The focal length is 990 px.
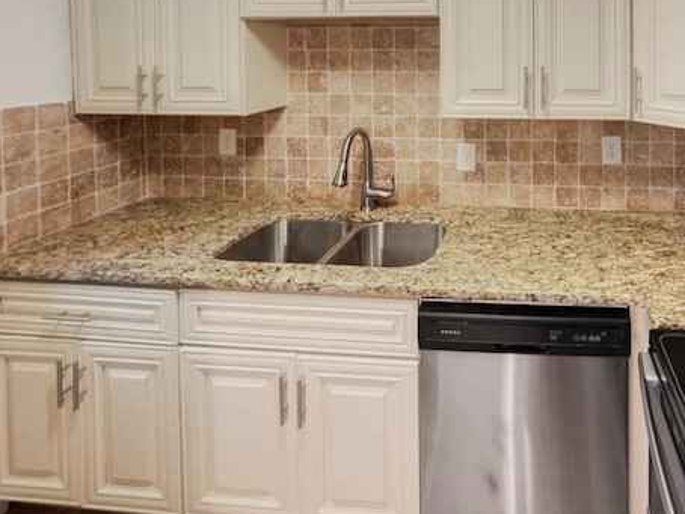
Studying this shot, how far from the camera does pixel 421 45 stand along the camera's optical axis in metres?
3.58

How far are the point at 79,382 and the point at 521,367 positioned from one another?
50.5 inches

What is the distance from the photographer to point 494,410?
2.60 meters

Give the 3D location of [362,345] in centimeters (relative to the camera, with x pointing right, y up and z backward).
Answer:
(6, -24, -270)

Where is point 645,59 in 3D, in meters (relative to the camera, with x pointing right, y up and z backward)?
(0.94, 0.61, -3.04)

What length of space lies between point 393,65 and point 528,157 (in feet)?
1.97

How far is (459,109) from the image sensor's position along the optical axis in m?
3.22

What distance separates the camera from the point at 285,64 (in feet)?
12.1

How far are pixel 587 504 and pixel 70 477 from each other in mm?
1497

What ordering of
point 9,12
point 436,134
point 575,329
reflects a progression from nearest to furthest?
point 575,329, point 9,12, point 436,134

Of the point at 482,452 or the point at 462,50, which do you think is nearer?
the point at 482,452

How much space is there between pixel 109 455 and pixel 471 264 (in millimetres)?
1205

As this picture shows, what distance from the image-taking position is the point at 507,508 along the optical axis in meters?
2.65

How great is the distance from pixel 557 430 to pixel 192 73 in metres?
1.70

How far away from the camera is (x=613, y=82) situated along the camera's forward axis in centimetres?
313

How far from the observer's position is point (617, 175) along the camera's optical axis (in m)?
3.52

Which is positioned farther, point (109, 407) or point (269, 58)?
point (269, 58)

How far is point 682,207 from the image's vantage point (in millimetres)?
3481

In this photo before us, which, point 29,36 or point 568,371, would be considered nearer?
point 568,371

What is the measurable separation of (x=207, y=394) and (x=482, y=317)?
0.83 m

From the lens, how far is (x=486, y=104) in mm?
3210

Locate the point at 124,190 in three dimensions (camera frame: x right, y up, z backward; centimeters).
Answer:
(-83, 25, -376)

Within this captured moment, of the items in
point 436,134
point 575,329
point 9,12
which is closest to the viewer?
point 575,329
